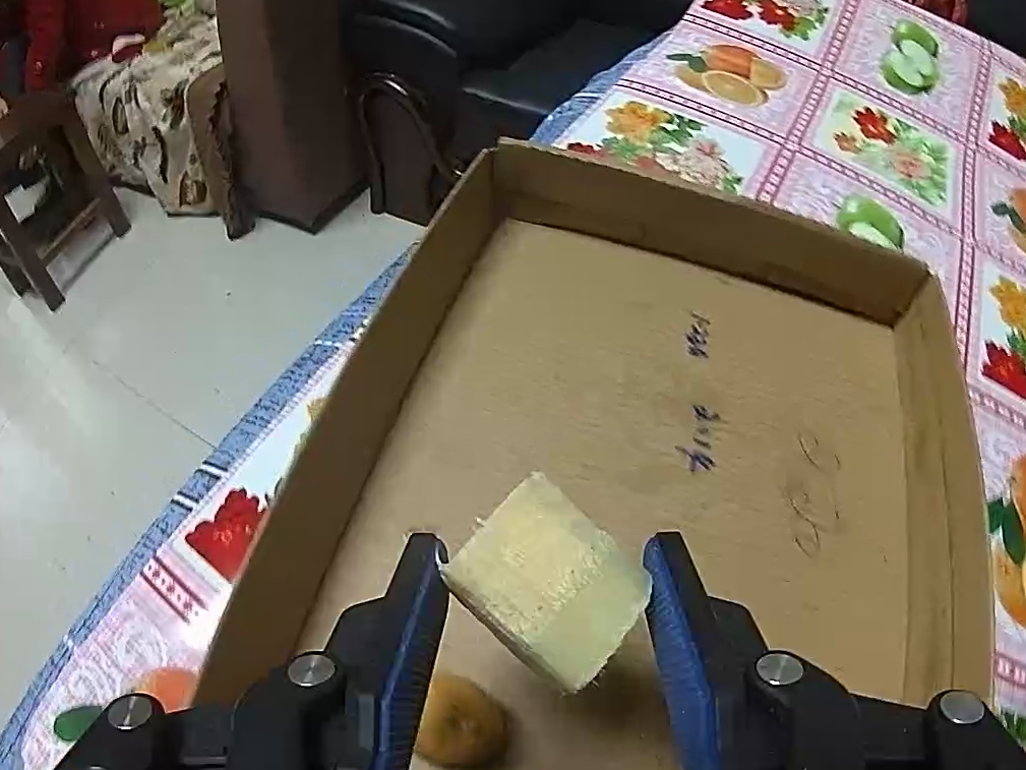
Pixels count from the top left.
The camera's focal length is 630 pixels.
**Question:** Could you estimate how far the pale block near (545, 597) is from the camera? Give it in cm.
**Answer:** 10.4

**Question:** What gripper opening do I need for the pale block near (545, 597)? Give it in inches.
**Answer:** 1.3

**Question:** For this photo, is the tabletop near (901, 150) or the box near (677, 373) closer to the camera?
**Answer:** box

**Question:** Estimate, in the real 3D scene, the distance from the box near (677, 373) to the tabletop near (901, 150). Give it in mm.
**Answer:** 274

